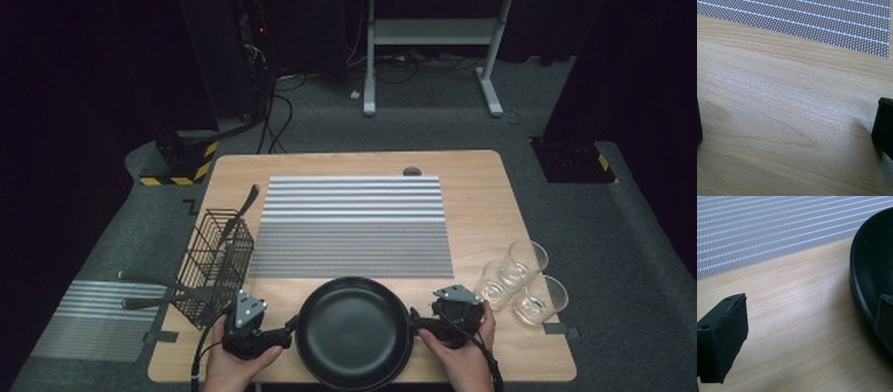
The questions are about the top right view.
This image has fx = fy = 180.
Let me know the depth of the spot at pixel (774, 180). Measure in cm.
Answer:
8.7 cm
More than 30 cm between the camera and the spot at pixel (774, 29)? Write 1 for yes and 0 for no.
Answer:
0
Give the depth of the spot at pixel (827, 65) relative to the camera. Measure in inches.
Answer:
4.7 in
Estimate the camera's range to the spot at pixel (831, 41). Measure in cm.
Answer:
12.9 cm
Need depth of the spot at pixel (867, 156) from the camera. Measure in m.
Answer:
0.098 m
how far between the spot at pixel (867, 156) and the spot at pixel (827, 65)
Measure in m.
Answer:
0.058 m
